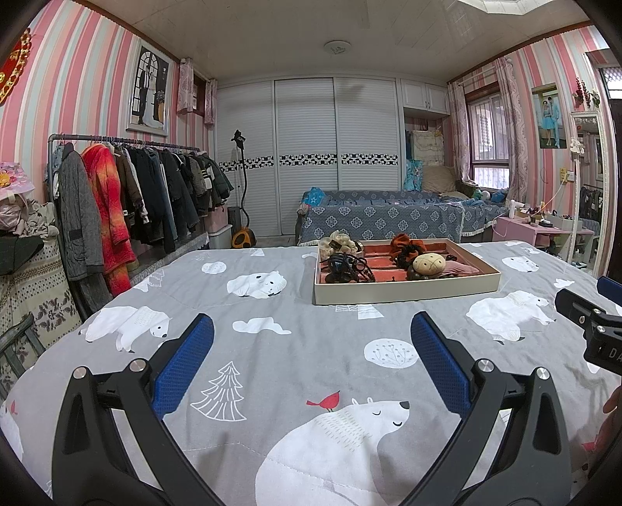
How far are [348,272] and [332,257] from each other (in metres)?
0.041

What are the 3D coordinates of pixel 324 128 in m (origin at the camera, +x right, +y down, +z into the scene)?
(0.203, -1.832, 3.362)

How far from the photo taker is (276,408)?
0.585 feet

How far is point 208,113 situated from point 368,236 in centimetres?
307.5

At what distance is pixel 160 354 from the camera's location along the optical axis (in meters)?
0.067

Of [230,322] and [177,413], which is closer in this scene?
[177,413]

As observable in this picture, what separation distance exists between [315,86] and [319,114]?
0.498 meters

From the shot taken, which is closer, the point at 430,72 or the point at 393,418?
the point at 393,418

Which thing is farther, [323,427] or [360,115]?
[360,115]

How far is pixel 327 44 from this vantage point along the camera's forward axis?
7.157ft

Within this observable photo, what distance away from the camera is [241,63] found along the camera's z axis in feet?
8.679

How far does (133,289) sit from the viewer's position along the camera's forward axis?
0.379 meters

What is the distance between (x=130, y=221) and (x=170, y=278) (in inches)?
49.90

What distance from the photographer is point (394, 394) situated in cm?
18.2

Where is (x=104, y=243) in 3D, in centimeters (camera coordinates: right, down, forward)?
(-107.2, -2.4, 90.5)

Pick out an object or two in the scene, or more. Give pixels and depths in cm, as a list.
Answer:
- cream tray (404, 290): 34.2 cm
- grey bedspread (271, 350): 25.8 cm
- orange scrunchie (404, 241): 51.2 cm

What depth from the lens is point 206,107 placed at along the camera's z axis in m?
2.976

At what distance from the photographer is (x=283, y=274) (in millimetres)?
475
